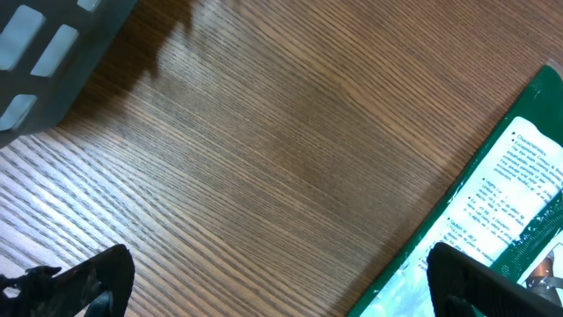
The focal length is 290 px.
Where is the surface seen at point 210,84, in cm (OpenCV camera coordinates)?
(-4.5, -4.7, 18.0)

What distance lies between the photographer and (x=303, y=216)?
0.19 meters

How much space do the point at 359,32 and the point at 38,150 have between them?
0.22 meters

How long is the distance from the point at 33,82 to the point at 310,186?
152mm

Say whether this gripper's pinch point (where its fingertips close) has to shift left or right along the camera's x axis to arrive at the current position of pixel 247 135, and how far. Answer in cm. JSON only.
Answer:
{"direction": "left", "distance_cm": 2.2}

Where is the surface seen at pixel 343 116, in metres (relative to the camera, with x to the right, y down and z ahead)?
(0.039, -0.028, 0.185)

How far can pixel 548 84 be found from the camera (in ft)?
0.60

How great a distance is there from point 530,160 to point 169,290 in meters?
0.25

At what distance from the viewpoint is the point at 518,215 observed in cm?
18.2

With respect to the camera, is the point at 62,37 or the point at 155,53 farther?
the point at 155,53

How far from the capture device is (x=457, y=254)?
8.1 cm

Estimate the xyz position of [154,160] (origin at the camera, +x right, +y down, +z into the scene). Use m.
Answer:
(-0.083, 0.001, 0.183)

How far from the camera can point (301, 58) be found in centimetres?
18.0

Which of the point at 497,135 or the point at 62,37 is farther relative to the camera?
the point at 497,135

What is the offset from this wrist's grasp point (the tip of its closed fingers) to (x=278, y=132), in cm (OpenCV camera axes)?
(-0.2, -5.1, 8.9)

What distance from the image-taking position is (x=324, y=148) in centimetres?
18.6

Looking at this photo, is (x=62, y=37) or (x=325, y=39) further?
(x=325, y=39)

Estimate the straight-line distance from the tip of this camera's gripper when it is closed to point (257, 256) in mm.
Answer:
103

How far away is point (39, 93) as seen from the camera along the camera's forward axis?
5.21 inches

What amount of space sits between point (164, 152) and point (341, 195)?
0.12 m

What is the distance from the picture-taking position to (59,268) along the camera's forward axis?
18.8 cm

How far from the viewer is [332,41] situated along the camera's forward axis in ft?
0.59

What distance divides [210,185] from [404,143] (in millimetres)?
130

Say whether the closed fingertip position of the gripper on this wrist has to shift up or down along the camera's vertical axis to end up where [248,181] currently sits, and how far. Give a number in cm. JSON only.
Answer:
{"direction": "up", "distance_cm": 1.9}

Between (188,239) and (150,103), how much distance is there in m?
0.09
